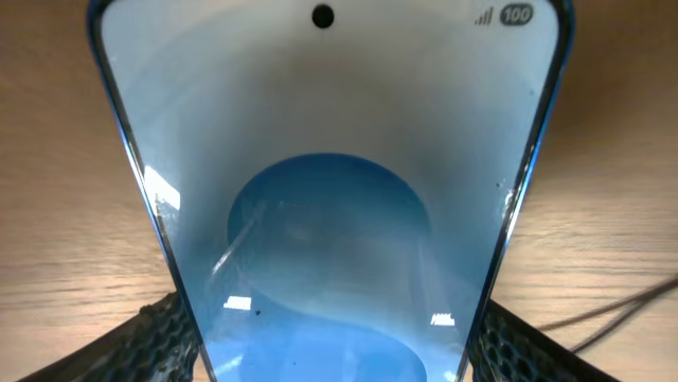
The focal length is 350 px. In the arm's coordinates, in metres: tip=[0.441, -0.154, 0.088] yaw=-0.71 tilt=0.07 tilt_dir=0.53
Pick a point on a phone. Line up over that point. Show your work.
Phone: at (329, 127)
Spot straight below the gripper: (334, 191)
Gap right in the image ≈ -0.003 m
Gap up in the image ≈ 0.032 m
Image right, in the arm's axes = (cos(yaw), sin(yaw)) = (cos(-0.71), sin(-0.71)) = (0.758, -0.652)
Image up, in the arm's axes = (-sin(yaw), cos(yaw)) = (0.652, 0.758)
Move = gap right × image right + gap up × image up = -0.003 × (0.758, -0.652) + 0.032 × (0.652, 0.758) = (0.019, 0.026) m
New position = tip + move = (0.441, -0.154) + (0.019, 0.026) = (0.460, -0.128) m
Length of the move = √(0.019² + 0.026²) = 0.032 m
Lined up to begin with (within 0.02 m)? 0.032 ≥ 0.02, so no
